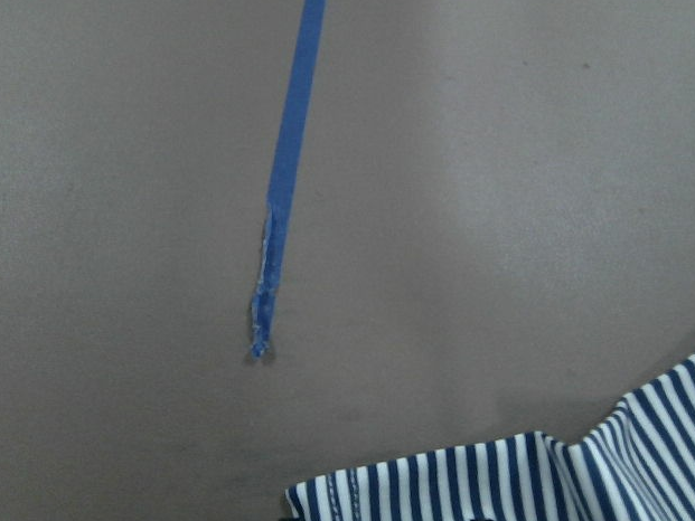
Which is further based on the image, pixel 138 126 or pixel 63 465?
pixel 138 126

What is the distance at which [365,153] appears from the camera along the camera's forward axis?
0.207 meters

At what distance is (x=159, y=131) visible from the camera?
0.213m

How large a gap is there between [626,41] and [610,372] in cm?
15.2

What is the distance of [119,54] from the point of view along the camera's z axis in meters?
0.230

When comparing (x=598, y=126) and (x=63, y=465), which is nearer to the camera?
(x=63, y=465)

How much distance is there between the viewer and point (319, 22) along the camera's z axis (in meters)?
0.237

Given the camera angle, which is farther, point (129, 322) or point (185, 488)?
point (129, 322)

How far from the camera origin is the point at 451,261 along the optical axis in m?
0.188

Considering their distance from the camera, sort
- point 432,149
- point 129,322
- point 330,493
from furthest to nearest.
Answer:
1. point 432,149
2. point 129,322
3. point 330,493

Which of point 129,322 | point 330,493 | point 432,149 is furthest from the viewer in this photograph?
point 432,149

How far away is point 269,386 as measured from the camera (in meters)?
0.170

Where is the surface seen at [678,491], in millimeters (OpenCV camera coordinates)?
(101, 71, 156)

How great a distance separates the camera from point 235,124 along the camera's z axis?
0.701ft

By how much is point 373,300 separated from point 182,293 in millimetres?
67

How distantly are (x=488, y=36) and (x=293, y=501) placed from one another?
0.672 feet

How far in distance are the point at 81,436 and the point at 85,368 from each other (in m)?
0.022

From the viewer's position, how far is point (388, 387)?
0.170 metres

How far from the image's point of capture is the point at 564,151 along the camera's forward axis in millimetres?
207

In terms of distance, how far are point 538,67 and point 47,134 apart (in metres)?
0.207

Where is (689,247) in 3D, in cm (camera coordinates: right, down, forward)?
(12.6, -0.5, 19.0)

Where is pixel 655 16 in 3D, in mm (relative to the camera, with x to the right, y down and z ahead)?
(141, -112, 237)
